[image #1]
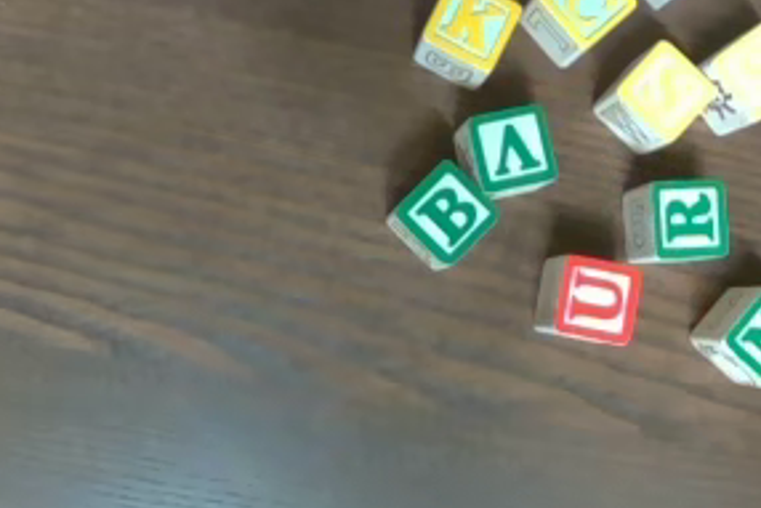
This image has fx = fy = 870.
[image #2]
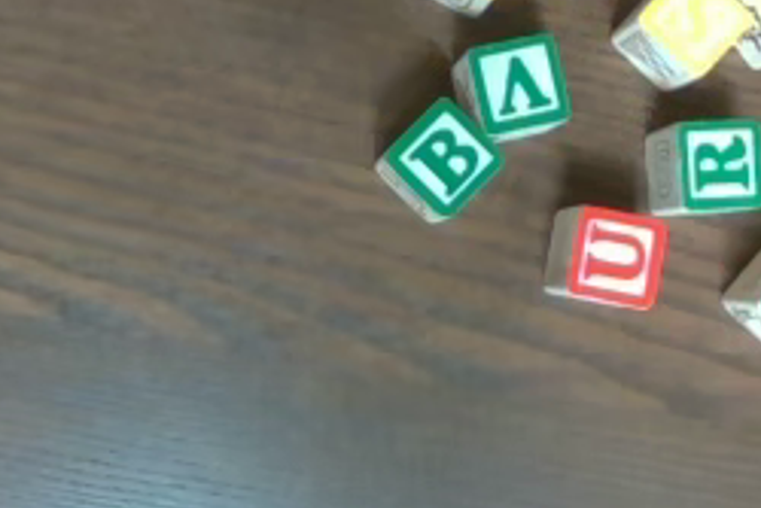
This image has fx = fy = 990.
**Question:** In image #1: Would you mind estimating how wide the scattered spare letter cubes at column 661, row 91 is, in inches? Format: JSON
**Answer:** {"estimate_in": 1.6}

